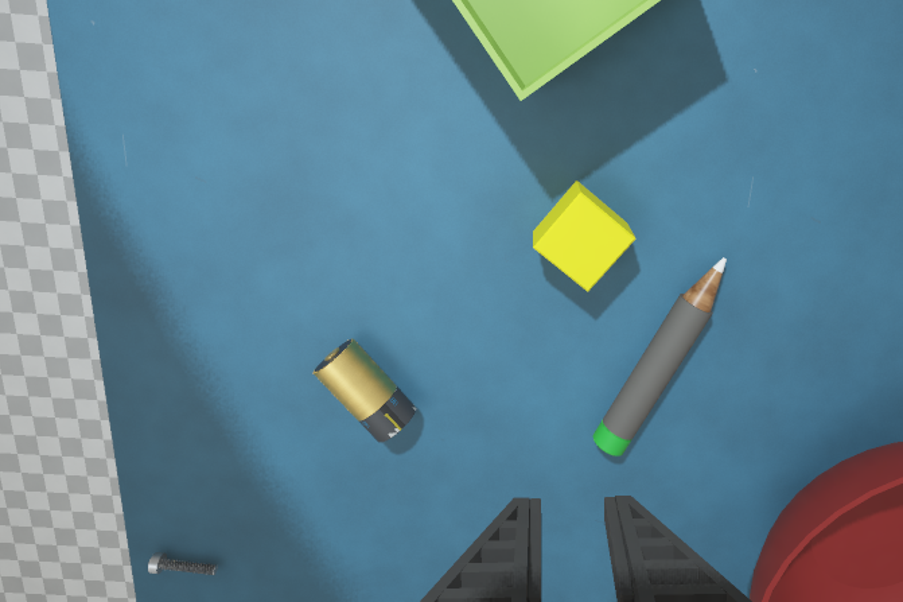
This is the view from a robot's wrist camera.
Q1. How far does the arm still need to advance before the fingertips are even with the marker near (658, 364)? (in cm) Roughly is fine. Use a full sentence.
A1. Along the gripper's pointing direction, the marker near (658, 364) lies ahead of the fingertips by 19 centimeters.

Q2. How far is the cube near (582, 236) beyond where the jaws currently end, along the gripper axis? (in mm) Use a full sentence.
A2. Depth-wise, along the approach, the cube near (582, 236) lies in front of the fingers by 172 millimeters.

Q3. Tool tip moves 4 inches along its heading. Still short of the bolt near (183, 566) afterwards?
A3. yes

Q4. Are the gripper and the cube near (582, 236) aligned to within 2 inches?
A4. yes

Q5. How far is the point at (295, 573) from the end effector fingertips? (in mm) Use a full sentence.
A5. The point at (295, 573) sits 326 millimeters from the gripper's fingertips.

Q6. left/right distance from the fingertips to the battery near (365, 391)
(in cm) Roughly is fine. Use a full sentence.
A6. To be in line with the battery near (365, 391), the fingertips should slide 9 centimeters to the left.

